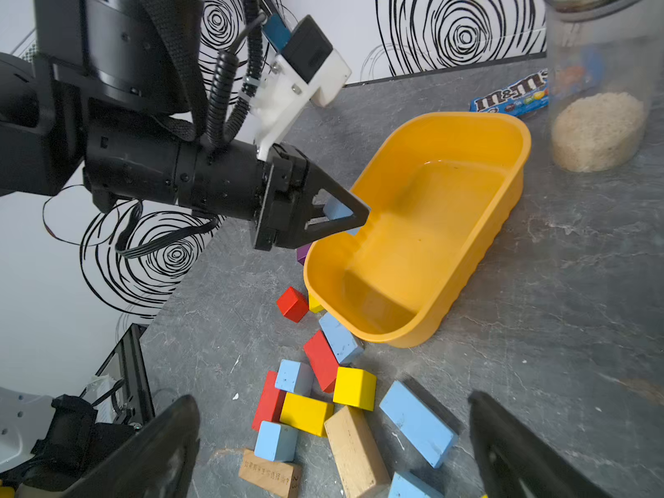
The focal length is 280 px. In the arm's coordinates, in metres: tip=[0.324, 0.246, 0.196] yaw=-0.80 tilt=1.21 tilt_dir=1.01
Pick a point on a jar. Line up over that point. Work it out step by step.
Jar: pixel (608, 37)
Spot straight below the gripper: (462, 452)
Error right in the image ≈ 0.173 m
Error up in the image ≈ 0.191 m
Image right, in the arm's axes = (cos(yaw), sin(yaw)) = (cos(-0.80), sin(-0.80)) = (0.697, -0.717)
Image up, in the arm's axes = (-sin(yaw), cos(yaw)) = (0.717, 0.697)
Move = error right × image right + error up × image up = 0.173 × (0.697, -0.717) + 0.191 × (0.717, 0.697) = (0.258, 0.009) m
Goal = tip + move = (0.324, 0.246) + (0.258, 0.009) = (0.582, 0.255) m
Distance to move = √(0.258² + 0.009²) = 0.258 m
Already lined up (within 0.02 m)? 0.258 ≥ 0.02, so no
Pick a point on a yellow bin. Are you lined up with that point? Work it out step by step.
Yellow bin: pixel (439, 185)
Spot straight below the gripper: (462, 452)
Error right in the image ≈ 0.046 m (measured in the arm's xy plane; from this camera angle, the point appears left of the landing spot)
Error up in the image ≈ 0.255 m
Image right, in the arm's axes = (cos(yaw), sin(yaw)) = (cos(-0.80), sin(-0.80)) = (0.697, -0.717)
Image up, in the arm's axes = (-sin(yaw), cos(yaw)) = (0.717, 0.697)
Move = error right × image right + error up × image up = 0.046 × (0.697, -0.717) + 0.255 × (0.717, 0.697) = (0.215, 0.145) m
Goal = tip + move = (0.324, 0.246) + (0.215, 0.145) = (0.539, 0.391) m
Distance to move = √(0.215² + 0.145²) = 0.259 m
Lined up (within 0.02 m)? 0.259 ≥ 0.02, so no
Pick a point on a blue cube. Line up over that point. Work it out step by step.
Blue cube: pixel (276, 445)
Spot straight below the gripper: (462, 452)
Error right in the image ≈ -0.170 m
Error up in the image ≈ 0.010 m
Image right, in the arm's axes = (cos(yaw), sin(yaw)) = (cos(-0.80), sin(-0.80)) = (0.697, -0.717)
Image up, in the arm's axes = (-sin(yaw), cos(yaw)) = (0.717, 0.697)
Move = error right × image right + error up × image up = -0.170 × (0.697, -0.717) + 0.010 × (0.717, 0.697) = (-0.111, 0.129) m
Goal = tip + move = (0.324, 0.246) + (-0.111, 0.129) = (0.213, 0.375) m
Distance to move = √((-0.111)² + 0.129²) = 0.170 m
Already lined up (within 0.02 m)? 0.170 ≥ 0.02, so no
